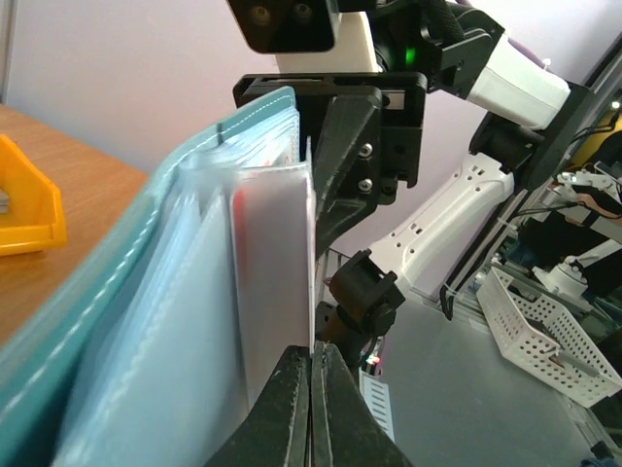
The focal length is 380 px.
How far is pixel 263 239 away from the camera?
0.335 ft

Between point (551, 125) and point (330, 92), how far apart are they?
13.91 inches

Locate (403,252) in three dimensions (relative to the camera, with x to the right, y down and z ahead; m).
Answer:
(0.116, 0.026, 0.459)

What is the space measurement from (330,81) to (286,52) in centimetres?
2.8

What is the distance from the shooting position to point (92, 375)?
0.214ft

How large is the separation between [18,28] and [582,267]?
1582mm

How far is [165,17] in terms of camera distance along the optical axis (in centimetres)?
66.5

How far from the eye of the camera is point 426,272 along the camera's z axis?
2.691ft

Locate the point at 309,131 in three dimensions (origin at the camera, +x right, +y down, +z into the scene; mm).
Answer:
(1, -50, 194)

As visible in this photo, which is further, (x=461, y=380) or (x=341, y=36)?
(x=461, y=380)

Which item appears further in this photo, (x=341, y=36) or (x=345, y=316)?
(x=345, y=316)

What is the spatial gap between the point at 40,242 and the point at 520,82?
1.731 ft

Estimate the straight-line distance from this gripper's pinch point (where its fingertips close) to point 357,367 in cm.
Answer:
45.5

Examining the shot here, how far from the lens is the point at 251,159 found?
106 mm

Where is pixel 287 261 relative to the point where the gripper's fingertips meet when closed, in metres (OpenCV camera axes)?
(-0.006, -0.026, 0.008)

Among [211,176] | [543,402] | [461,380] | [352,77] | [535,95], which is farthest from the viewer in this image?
[543,402]

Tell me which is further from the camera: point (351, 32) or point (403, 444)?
point (403, 444)

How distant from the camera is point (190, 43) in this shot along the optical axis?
0.676 m

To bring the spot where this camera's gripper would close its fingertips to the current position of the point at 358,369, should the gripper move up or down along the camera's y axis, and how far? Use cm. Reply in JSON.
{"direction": "down", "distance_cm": 15.7}

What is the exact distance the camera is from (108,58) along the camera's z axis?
0.701 m

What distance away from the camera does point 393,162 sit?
0.681ft

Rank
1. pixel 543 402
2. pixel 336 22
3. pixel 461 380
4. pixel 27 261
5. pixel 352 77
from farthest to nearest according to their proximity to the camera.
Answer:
1. pixel 543 402
2. pixel 461 380
3. pixel 27 261
4. pixel 352 77
5. pixel 336 22

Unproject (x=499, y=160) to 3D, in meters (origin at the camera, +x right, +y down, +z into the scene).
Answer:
(0.230, -0.085, 0.455)

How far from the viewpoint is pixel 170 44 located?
681mm

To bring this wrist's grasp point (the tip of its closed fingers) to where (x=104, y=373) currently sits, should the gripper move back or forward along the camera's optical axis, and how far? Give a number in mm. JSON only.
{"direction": "back", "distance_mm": 30}

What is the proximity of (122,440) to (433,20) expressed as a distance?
0.921 feet

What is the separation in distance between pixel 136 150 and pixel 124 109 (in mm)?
79
